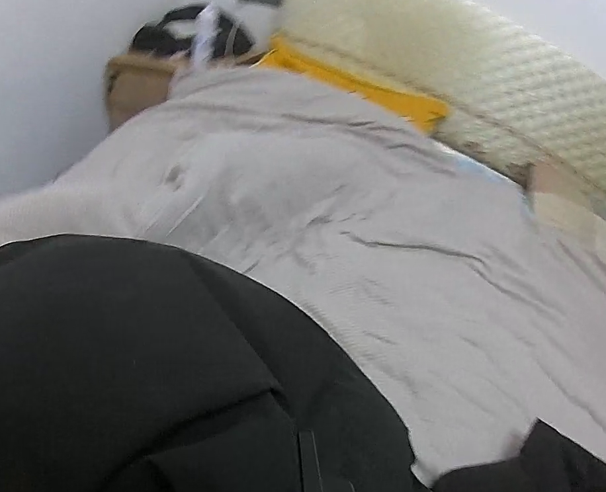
In the actual world, the surface at [523, 319] is how far from the surface at [376, 317], in centimetres? Format: JSON -> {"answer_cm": 32.0}
Range to the surface at [376, 317], in centimetres? Format: JSON -> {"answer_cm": 58.9}
Looking at this photo, what's the depth of the surface at [175, 60], in centimetres? Format: JSON -> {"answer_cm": 117.8}
How far is the surface at [523, 319] from me, looking through this camera, in centimetres? Format: JSON -> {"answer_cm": 68.0}
Of the surface at [507, 449] and the surface at [284, 152], which one is farther from the camera? Format: JSON -> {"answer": "surface at [284, 152]"}
